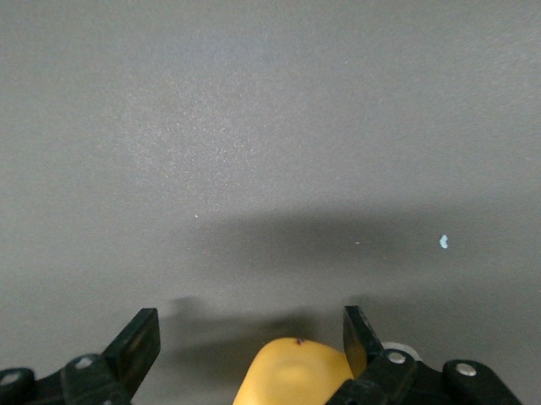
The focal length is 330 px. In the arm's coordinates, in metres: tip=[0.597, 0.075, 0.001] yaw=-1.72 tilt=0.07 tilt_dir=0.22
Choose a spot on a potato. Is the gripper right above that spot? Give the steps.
Potato: pixel (295, 371)
Where the gripper would land: (253, 323)
Error right in the picture: about 0.020 m
Error up in the picture: about -0.004 m
Picture right, in the arm's axes = (cos(yaw), sin(yaw)) = (cos(-1.72), sin(-1.72)) = (-0.149, -0.989)
Picture up, in the arm's axes = (-sin(yaw), cos(yaw)) = (0.989, -0.149)
Move = error right * picture right + error up * picture up = 0.020 * (-0.149, -0.989) + (-0.004) * (0.989, -0.149) = (-0.007, -0.019) m
Goal = tip + move = (0.597, 0.075) + (-0.007, -0.019) = (0.590, 0.056) m
Distance to move = sqrt((-0.007)^2 + (-0.019)^2) = 0.02025 m
Lined up (within 0.02 m)? 0.02025 >= 0.02, so no
